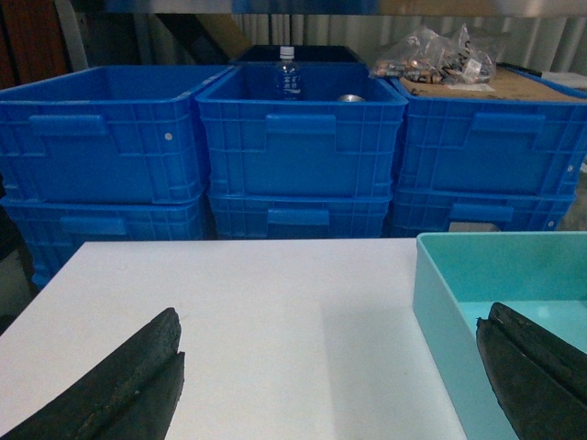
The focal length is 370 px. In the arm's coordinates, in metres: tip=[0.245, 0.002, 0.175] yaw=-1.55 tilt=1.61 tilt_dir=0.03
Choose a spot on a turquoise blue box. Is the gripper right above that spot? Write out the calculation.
Turquoise blue box: pixel (533, 272)
Where the gripper would land: below the picture
Offset right in the picture ≈ 0.270 m
Offset up in the picture ≈ 0.291 m
Picture right, in the arm's axes = (cos(yaw), sin(yaw)) = (cos(-1.55), sin(-1.55)) = (0.021, -1.000)
Picture up, in the arm's axes = (-sin(yaw), cos(yaw)) = (1.000, 0.021)
Move = offset right × picture right + offset up × picture up = 0.270 × (0.021, -1.000) + 0.291 × (1.000, 0.021) = (0.297, -0.264) m
New position = tip + move = (0.245, 0.002) + (0.297, -0.264) = (0.542, -0.262) m
Distance to move = √(0.297² + (-0.264)²) = 0.397 m
Lined up (within 0.02 m)? 0.397 ≥ 0.02, so no
